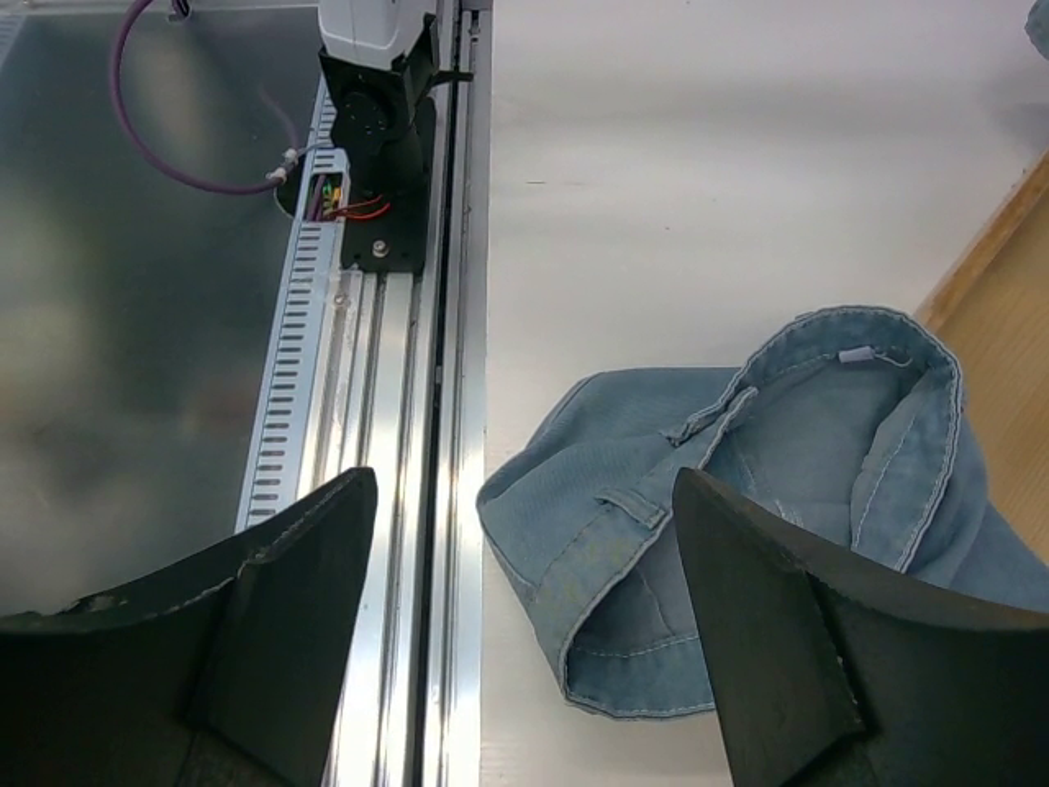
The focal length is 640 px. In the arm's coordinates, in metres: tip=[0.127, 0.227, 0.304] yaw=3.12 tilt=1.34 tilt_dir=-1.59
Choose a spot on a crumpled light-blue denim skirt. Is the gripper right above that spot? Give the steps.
Crumpled light-blue denim skirt: pixel (771, 476)
Where the gripper would land: (528, 623)
Offset right in the image: about 0.149 m
Offset up in the image: about 0.087 m
Image right, in the arm's axes = (cos(yaw), sin(yaw)) = (cos(3.12), sin(3.12)) = (-1.000, 0.022)
Image up, in the arm's axes = (-sin(yaw), cos(yaw)) = (-0.022, -1.000)
Move = offset right * image right + offset up * image up = 0.149 * (-1.000, 0.022) + 0.087 * (-0.022, -1.000) = (-0.151, -0.084) m
New position = tip + move = (0.127, 0.227) + (-0.151, -0.084) = (-0.024, 0.143) m
Distance to move = sqrt((-0.151)^2 + (-0.084)^2) = 0.173 m
Lined up (within 0.02 m)? 0.173 >= 0.02, so no
